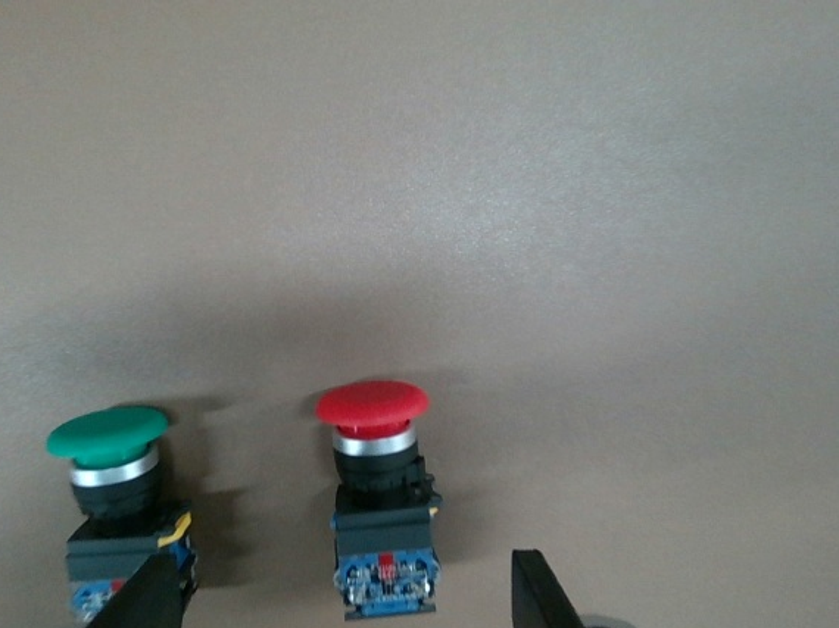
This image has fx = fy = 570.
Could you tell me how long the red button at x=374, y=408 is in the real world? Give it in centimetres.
3.8
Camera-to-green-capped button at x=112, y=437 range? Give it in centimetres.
19.3
